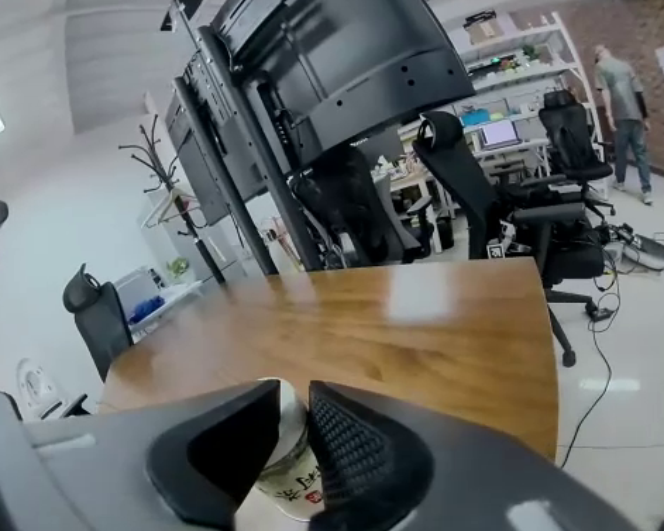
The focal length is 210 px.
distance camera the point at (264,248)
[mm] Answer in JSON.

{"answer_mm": 647}

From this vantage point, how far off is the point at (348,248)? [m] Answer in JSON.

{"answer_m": 1.063}

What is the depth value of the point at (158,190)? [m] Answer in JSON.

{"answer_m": 1.195}

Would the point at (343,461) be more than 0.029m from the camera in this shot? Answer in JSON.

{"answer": true}

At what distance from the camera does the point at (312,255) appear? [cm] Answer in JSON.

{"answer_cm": 53.6}

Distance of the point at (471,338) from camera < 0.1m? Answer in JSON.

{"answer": false}

